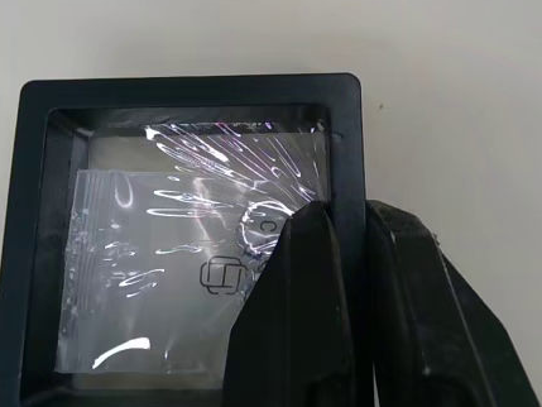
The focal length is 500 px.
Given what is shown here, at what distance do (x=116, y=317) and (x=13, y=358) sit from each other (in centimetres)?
1.8

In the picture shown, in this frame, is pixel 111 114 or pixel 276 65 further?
pixel 276 65

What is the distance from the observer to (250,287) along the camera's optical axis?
3.81 inches

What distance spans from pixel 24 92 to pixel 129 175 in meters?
0.03

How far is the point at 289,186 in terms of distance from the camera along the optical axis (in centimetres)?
9.8

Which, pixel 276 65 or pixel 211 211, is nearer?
pixel 211 211

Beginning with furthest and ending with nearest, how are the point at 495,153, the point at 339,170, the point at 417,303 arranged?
1. the point at 495,153
2. the point at 339,170
3. the point at 417,303

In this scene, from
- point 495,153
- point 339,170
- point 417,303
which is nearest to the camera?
point 417,303

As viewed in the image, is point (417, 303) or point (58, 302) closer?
point (417, 303)

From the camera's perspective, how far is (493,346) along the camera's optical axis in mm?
61

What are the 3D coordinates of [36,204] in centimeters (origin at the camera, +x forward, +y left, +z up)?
(9.5, 4.3, 0.0)

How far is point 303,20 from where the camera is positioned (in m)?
0.13

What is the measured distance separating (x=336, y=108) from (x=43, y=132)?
0.06 metres

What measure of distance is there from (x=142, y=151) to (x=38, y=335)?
0.04 m

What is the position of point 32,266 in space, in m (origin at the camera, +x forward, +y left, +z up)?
(0.093, 0.043, -0.011)

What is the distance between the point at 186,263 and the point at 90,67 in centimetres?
6.5

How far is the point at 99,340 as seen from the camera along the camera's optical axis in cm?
9.8

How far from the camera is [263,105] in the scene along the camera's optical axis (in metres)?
0.09

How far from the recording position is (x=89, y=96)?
95 mm

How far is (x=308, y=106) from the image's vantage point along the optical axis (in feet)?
0.30

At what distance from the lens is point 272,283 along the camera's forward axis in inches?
2.81

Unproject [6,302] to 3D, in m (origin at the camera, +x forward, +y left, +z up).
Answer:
(0.093, 0.047, -0.018)

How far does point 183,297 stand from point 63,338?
0.02m
